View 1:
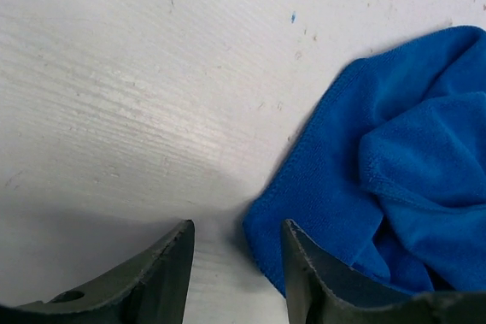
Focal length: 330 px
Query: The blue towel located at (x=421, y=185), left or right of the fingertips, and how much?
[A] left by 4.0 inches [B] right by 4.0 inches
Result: [B] right by 4.0 inches
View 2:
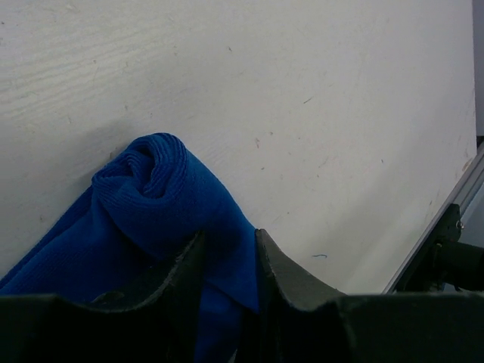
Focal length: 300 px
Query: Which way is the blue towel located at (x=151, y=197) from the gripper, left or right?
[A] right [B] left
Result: [B] left
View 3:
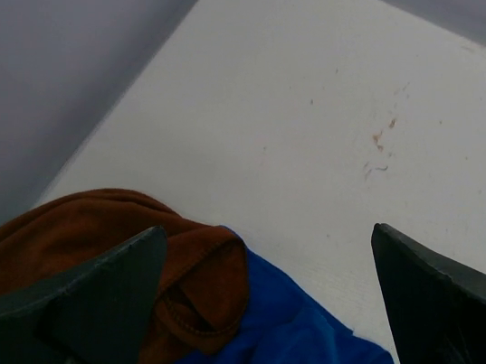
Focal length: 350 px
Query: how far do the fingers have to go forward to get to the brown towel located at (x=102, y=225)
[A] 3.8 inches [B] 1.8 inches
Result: [A] 3.8 inches
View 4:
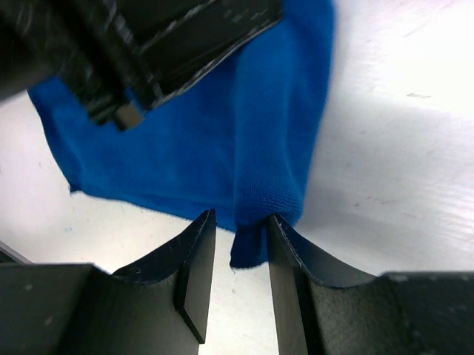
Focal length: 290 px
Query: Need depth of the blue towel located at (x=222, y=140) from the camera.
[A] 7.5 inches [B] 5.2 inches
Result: [A] 7.5 inches
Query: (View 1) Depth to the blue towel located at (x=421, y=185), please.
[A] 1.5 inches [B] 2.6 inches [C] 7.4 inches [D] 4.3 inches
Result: [C] 7.4 inches
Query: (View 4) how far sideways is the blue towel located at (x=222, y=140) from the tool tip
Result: Left by 0.5 inches
